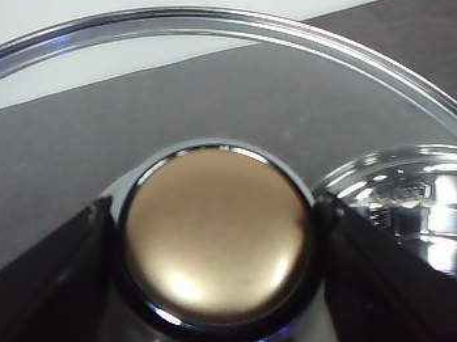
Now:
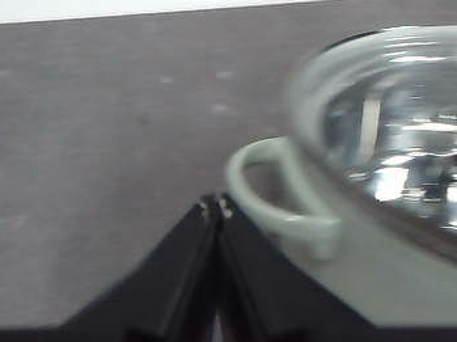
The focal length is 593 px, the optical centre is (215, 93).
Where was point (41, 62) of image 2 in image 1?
[54, 148]
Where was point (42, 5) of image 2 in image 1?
[44, 84]
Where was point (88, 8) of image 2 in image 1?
[86, 78]
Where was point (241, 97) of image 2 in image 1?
hidden
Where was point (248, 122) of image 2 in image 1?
hidden
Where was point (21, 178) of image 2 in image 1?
hidden
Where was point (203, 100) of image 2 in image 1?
hidden
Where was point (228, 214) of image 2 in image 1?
on the gripper
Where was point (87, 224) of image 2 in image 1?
hidden
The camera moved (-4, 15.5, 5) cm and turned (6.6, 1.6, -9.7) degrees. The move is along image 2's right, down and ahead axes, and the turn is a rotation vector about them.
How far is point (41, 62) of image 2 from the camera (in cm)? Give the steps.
Same point in image 1: (54, 148)
Lens distortion: small
Corrected for the turn = (54, 148) rotated by (-6.6, -1.6, 9.7) degrees = (21, 188)
Parallax in y = 188 - 62 = 126 px
Pixels from centre = 188 - 93 = 95 px
Depth = (focal length × move down - pixels from centre × move ahead) / parallax = (593 × 15.5 - 95 × 5) / 126 = (9191.5 - 475) / 126 = 8716.5 / 126 = 69.2 cm
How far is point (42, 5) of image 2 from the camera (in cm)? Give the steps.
Same point in image 1: (44, 84)
Lens distortion: small
Corrected for the turn = (44, 84) rotated by (-6.6, -1.6, 9.7) degrees = (24, 122)
Parallax in y = 122 - 5 = 117 px
Pixels from centre = 122 - 93 = 29 px
Depth = (focal length × move down - pixels from centre × move ahead) / parallax = (593 × 15.5 - 29 × 5) / 117 = (9191.5 - 145) / 117 = 9046.5 / 117 = 77.3 cm
